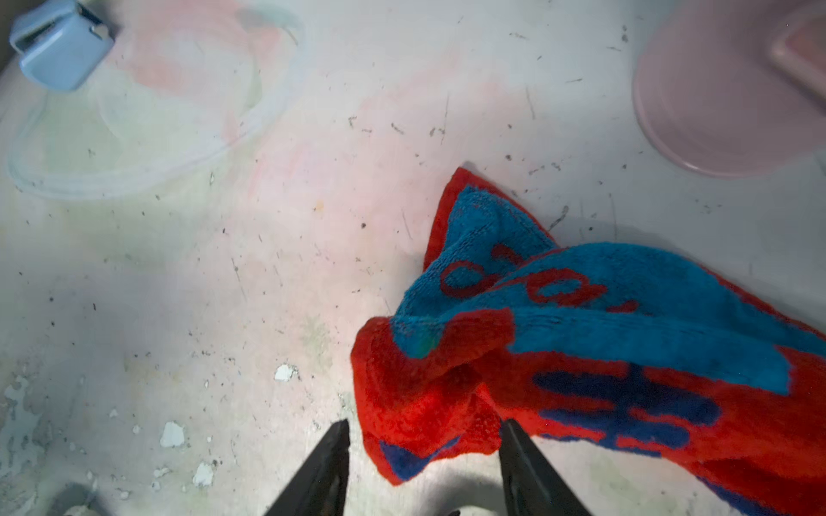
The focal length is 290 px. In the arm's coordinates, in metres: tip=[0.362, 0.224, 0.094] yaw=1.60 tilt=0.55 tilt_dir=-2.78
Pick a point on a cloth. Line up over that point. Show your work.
Cloth: at (649, 371)
Spot straight below the gripper: (429, 406)
Gap right in the image ≈ 0.084 m
Gap up in the image ≈ 0.015 m
Image right, in the arm's axes = (cos(yaw), sin(yaw)) = (cos(1.60), sin(1.60)) = (-0.029, 1.000)
Image up, in the arm's axes = (-sin(yaw), cos(yaw)) = (-1.000, -0.029)
Move = gap right · image right + gap up · image up = 0.084 · (-0.029, 1.000) + 0.015 · (-1.000, -0.029) = (-0.017, 0.084) m
Goal = tip + move = (0.362, 0.224) + (-0.017, 0.084) = (0.345, 0.308) m
Distance to move = √((-0.017)² + 0.084²) = 0.086 m
Lined up before moving (within 0.02 m)? 0.086 ≥ 0.02, so no
